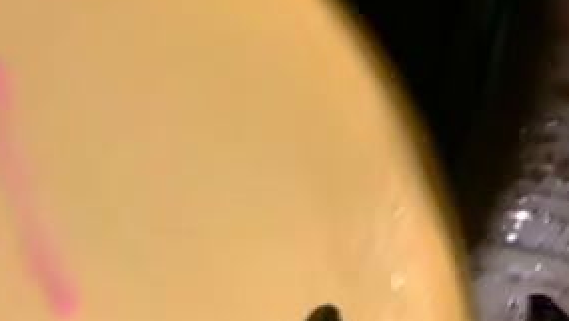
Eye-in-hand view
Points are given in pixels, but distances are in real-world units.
<question>From pixel 131,215, how far is pixel 555,99?</question>
<answer>11.1 cm</answer>
<question>From pixel 161,257, how far is pixel 85,53?</question>
<answer>5.5 cm</answer>
<question>From pixel 133,317, how far is pixel 67,279?</question>
<answer>2.2 cm</answer>
<question>please estimate depth for pixel 67,279</question>
<answer>19.9 cm</answer>
<question>Is pixel 131,215 more than 10 cm from where the picture was taken? Reply YES or NO.</question>
<answer>YES</answer>
